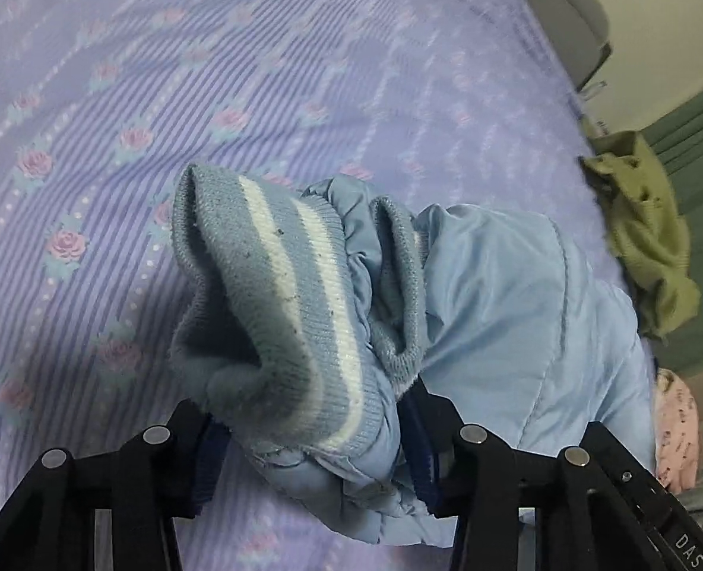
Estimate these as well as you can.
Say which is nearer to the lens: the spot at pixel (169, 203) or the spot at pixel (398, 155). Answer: the spot at pixel (169, 203)
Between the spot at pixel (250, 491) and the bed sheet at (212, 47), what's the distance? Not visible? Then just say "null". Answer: approximately 12.1 inches
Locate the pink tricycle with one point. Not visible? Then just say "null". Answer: null
